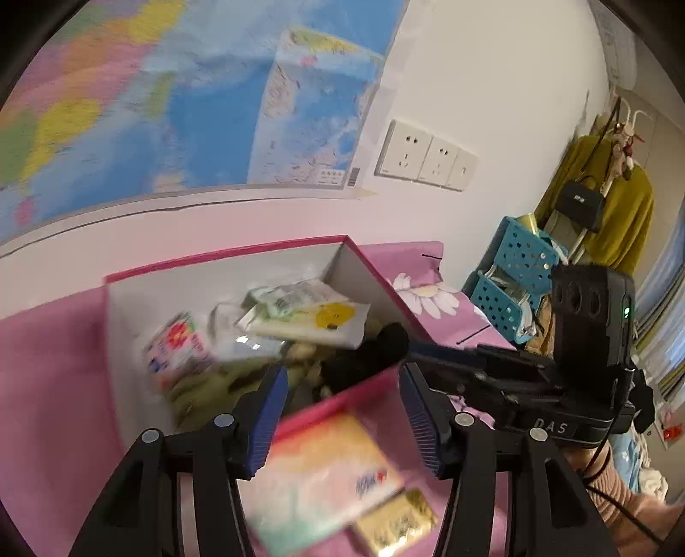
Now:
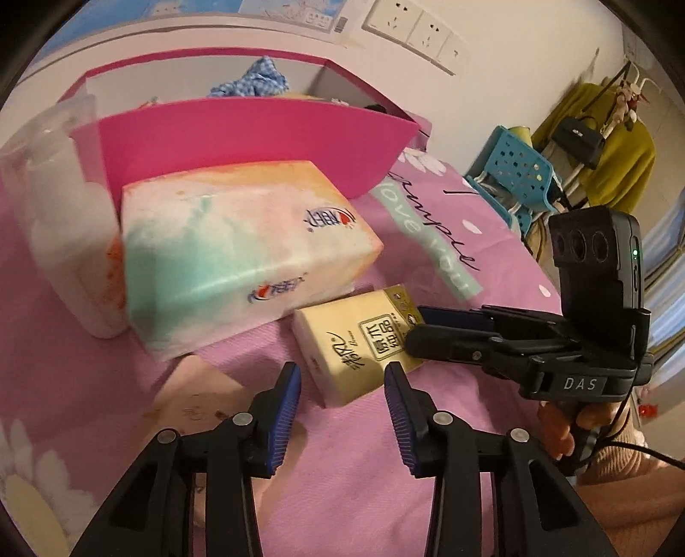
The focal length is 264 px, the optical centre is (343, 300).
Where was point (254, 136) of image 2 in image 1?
[309, 422]
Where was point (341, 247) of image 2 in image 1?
[379, 498]
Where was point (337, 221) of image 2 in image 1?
[375, 481]
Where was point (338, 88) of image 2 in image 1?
[359, 276]
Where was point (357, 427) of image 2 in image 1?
out of view
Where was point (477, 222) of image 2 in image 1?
hidden
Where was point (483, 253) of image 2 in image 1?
hidden
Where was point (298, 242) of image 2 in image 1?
[354, 507]
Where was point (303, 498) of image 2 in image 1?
out of view
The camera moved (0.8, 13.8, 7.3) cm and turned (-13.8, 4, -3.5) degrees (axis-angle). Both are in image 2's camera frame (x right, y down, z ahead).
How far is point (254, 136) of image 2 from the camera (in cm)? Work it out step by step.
Same point in image 1: (309, 422)
Lens distortion: too large to triangulate
Depth ~ 12.5 cm
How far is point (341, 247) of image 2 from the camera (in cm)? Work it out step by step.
Same point in image 1: (379, 498)
Lens distortion: too large to triangulate
Depth ~ 12.5 cm
